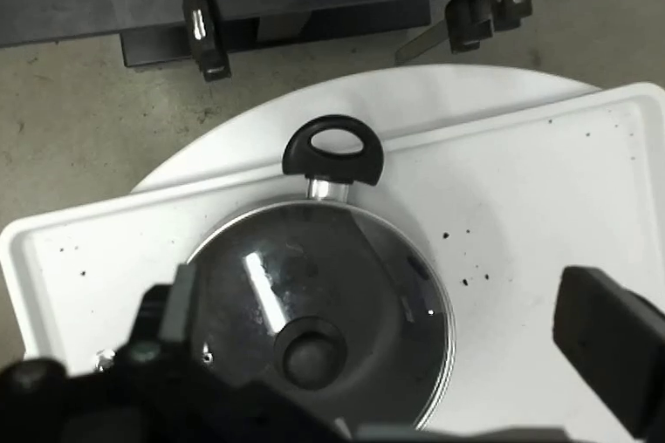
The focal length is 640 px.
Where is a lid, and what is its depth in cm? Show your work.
Position in the image: (327, 266)
Edge pixels: (193, 256), (449, 356)
Span in the image = √((449 - 193)² + (356 - 256)²) = 275 px
True span ≈ 23.8 cm
Distance from the camera = focal length × true span / span in the image = 640 × 23.8 / 275 = 55.4 cm
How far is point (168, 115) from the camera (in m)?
1.570
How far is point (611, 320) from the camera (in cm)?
13.6
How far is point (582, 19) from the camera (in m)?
1.377
